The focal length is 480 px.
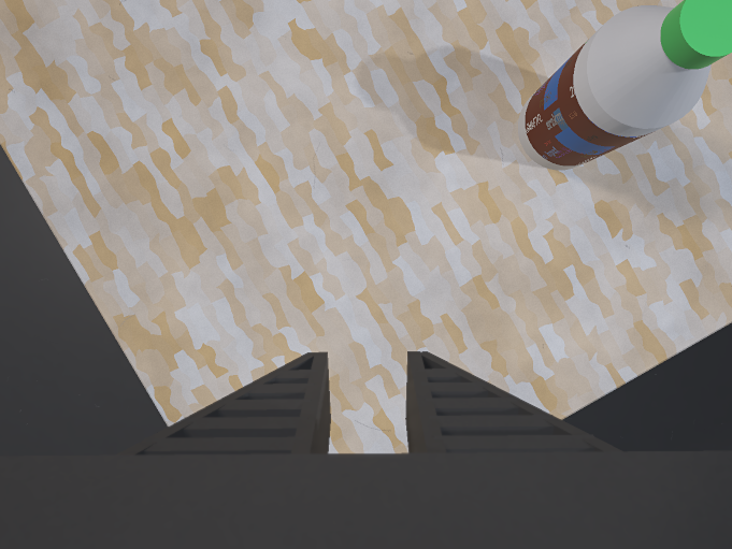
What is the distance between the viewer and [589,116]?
0.259 m

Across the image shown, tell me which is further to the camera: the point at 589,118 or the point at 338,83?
the point at 338,83

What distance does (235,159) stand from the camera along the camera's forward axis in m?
0.349

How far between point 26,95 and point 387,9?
270 millimetres

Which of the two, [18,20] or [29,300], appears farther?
[29,300]

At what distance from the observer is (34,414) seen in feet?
3.169

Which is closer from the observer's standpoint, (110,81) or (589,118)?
(589,118)

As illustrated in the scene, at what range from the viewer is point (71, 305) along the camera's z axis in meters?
0.963

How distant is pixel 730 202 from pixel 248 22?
0.379m

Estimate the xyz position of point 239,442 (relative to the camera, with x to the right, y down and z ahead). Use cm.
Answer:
(-1.8, 2.4, 6.9)

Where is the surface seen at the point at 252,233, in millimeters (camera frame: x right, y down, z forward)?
(-84, -30, 350)

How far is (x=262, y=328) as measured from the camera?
35.1cm

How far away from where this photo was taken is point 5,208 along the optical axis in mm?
958

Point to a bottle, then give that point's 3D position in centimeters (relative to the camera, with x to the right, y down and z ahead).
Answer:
[632, 77], at (12.8, -9.4, 22.9)

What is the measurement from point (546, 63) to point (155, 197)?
0.304m

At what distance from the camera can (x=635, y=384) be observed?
0.983 meters

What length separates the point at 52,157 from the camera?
0.347 metres

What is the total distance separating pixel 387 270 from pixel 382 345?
5.6cm
